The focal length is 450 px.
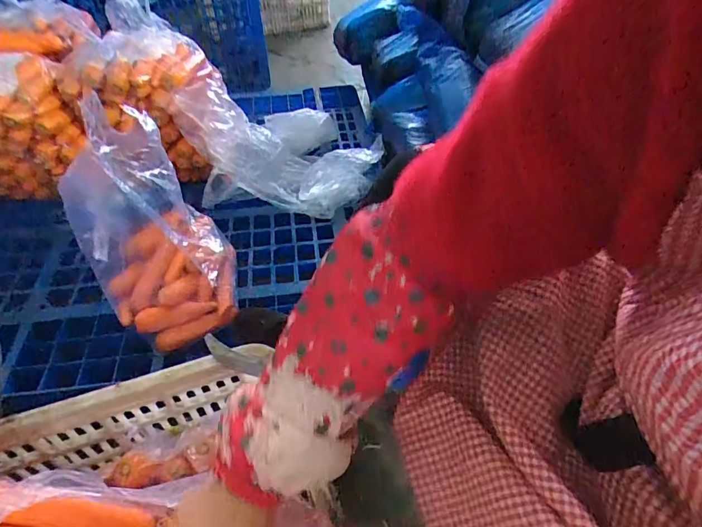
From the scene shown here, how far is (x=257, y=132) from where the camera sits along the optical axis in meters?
0.862

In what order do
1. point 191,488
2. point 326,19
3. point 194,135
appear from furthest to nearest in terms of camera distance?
point 326,19 → point 194,135 → point 191,488

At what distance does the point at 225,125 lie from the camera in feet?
2.703

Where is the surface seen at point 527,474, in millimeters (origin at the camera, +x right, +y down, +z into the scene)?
(126, 152, 322)

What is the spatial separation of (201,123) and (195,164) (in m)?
0.099

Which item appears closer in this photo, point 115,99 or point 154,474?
point 154,474

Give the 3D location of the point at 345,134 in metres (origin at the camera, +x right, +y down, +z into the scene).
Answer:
(-0.013, -0.314, 1.090)

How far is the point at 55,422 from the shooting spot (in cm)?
50.5

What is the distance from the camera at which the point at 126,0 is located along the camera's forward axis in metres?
0.681

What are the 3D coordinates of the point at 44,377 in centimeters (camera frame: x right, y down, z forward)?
(-47.4, 17.6, 69.4)

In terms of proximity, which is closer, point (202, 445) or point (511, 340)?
point (511, 340)

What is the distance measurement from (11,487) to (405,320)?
0.377 m

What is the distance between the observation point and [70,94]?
707 millimetres

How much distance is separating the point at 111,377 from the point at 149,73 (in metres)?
0.485

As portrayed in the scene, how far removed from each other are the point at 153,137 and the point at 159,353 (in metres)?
0.336

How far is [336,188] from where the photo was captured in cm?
93.7

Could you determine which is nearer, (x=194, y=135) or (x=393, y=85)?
(x=194, y=135)

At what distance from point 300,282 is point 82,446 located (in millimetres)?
427

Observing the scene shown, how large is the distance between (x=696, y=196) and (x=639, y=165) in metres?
0.085

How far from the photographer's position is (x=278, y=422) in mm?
322

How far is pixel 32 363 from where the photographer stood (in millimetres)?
699

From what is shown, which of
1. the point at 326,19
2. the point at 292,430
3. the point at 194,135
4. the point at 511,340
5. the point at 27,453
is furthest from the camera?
the point at 326,19

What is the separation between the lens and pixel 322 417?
0.333m
